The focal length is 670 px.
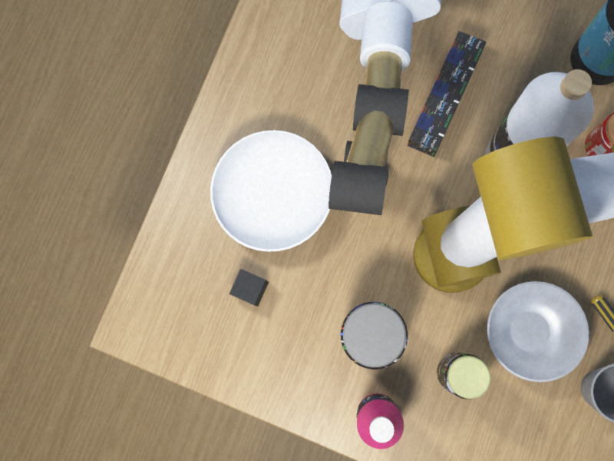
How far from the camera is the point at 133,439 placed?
6.172 ft

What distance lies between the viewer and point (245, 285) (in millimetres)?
1013

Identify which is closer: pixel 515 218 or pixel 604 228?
pixel 515 218

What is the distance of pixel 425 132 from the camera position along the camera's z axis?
40.76 inches

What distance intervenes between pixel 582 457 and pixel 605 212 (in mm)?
481

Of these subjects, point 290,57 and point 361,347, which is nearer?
point 361,347

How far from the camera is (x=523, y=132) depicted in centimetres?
85.2

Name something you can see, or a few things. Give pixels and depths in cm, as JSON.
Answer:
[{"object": "cube", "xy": [249, 287], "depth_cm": 101.2}, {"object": "bottle", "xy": [548, 110], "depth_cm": 79.4}, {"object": "box", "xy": [446, 94], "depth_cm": 104.3}, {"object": "bowl", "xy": [538, 331], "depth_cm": 100.9}]

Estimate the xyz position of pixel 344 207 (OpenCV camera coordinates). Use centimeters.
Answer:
(4.2, -2.6, 74.3)

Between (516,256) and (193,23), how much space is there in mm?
1649

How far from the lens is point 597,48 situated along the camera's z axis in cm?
97.5

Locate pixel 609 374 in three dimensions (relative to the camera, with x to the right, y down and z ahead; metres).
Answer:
(0.444, 0.212, 0.992)

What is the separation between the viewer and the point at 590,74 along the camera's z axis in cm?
103.9

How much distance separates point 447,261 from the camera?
0.90m

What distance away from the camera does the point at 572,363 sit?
0.96m

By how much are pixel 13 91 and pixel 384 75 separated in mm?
1634

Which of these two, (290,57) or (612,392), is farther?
(290,57)

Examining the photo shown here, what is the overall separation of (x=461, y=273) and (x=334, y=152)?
30.6 centimetres
